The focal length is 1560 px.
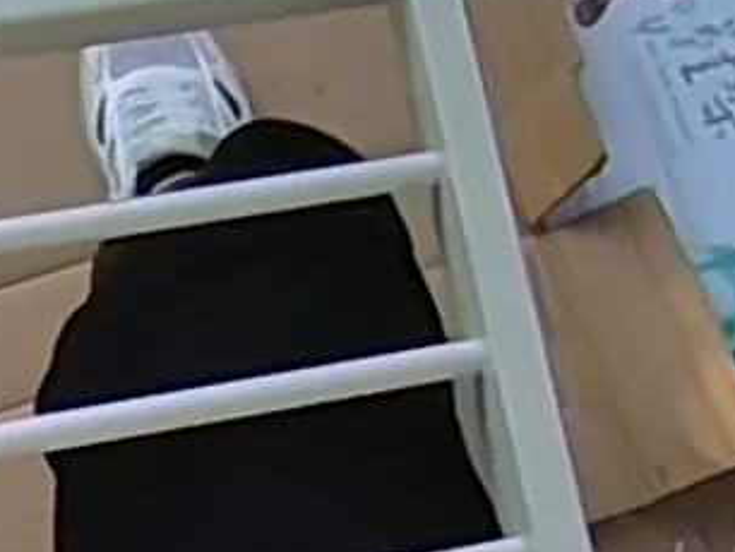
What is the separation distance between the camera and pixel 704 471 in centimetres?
96.8

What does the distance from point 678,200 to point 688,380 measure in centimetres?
14.7

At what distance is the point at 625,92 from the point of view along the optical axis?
3.523 ft

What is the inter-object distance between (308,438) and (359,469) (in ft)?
0.07

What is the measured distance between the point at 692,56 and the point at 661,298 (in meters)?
0.18

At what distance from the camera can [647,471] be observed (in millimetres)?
1004

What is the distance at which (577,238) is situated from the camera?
1.02 metres

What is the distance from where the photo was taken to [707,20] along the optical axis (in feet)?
3.51

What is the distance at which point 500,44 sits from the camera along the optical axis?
3.369 ft

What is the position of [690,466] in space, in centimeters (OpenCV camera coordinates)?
(19.8, 11.8, 97.9)

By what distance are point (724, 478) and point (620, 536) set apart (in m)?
0.08

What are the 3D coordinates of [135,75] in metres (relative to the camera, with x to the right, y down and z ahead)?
(-0.147, -0.128, 0.986)

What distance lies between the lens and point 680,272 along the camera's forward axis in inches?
38.98

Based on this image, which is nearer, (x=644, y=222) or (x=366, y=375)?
(x=366, y=375)

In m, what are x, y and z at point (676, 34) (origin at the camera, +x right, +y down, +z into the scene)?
(0.206, -0.162, 1.076)

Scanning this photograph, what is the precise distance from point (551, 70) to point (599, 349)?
7.02 inches

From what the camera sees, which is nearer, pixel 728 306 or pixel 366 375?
pixel 366 375

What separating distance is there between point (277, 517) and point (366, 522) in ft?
0.10

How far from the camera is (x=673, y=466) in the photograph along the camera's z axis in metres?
0.98

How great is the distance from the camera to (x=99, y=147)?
0.99 metres
